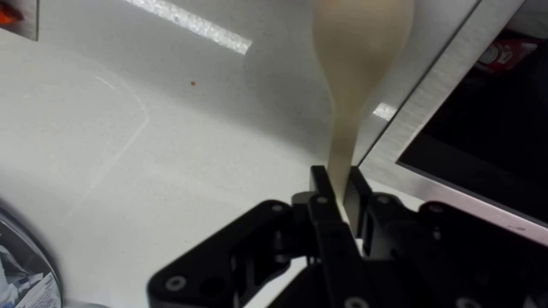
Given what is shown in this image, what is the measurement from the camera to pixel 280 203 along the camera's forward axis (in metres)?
0.12

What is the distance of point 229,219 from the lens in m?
0.22

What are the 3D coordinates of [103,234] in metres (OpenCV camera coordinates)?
(-0.127, 0.058, 0.230)

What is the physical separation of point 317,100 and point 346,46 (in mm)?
33

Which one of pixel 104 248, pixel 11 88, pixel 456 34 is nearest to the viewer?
pixel 456 34

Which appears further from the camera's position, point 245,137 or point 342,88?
point 245,137

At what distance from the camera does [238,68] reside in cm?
16.3

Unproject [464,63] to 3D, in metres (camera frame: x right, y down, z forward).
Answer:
(0.093, -0.045, 0.155)

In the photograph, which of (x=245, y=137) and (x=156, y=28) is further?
(x=245, y=137)

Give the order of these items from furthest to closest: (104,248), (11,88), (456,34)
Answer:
1. (104,248)
2. (11,88)
3. (456,34)

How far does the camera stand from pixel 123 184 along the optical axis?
0.20m

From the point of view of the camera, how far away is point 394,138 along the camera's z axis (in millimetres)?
178

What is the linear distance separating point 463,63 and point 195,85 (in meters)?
0.14

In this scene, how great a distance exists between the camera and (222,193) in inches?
8.13

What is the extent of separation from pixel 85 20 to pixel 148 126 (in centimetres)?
6.0

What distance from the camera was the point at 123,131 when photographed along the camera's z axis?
185 mm

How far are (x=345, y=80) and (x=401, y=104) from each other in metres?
0.04

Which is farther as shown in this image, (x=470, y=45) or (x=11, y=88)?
(x=11, y=88)

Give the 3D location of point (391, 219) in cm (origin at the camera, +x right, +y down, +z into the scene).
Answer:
(4.1, 2.3, 11.1)

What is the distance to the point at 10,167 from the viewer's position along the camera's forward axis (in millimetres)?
201

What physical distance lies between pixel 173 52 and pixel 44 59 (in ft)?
0.23

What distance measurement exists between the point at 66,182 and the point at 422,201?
23.2 centimetres

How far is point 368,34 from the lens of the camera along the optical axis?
0.469ft
